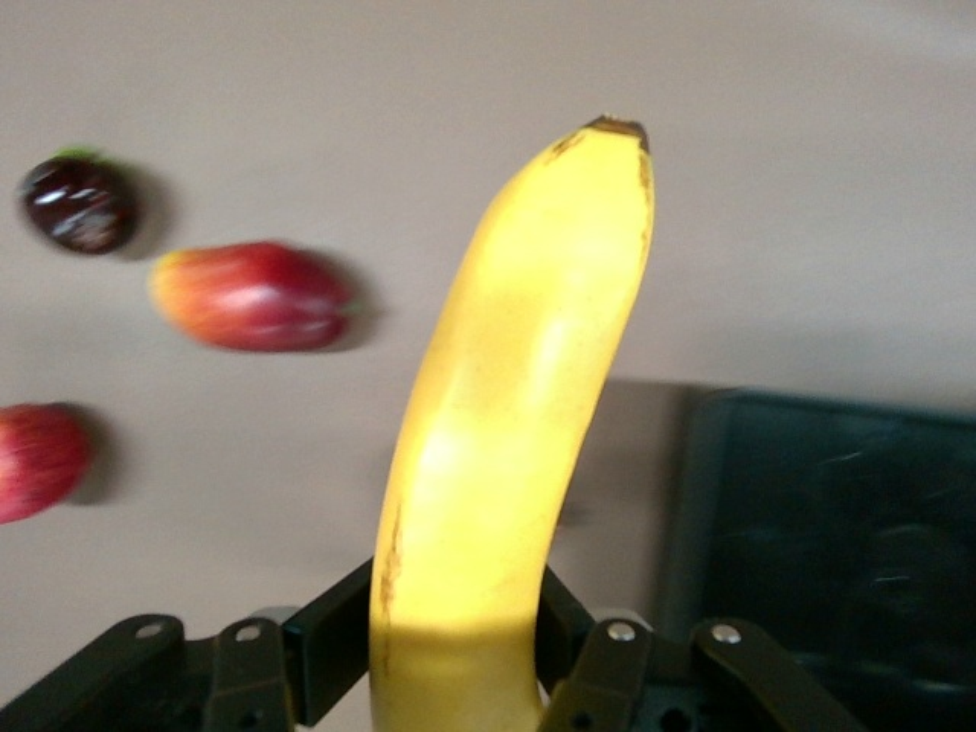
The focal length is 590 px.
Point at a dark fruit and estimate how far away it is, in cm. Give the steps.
Pixel: (77, 203)
Opposite edges: (79, 157), (79, 252)
Span in pixels = 252 − 157 = 95 px
Real span ≈ 5.4 cm
Depth = focal length × real span ÷ span in pixels = 590 × 5.4 ÷ 95 = 33.5 cm
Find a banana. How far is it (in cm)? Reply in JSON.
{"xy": [511, 444], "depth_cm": 11.2}
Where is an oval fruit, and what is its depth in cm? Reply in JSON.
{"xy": [252, 295], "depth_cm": 32.7}
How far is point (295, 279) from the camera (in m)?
0.330
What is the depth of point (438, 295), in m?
0.372
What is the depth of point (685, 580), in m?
0.380
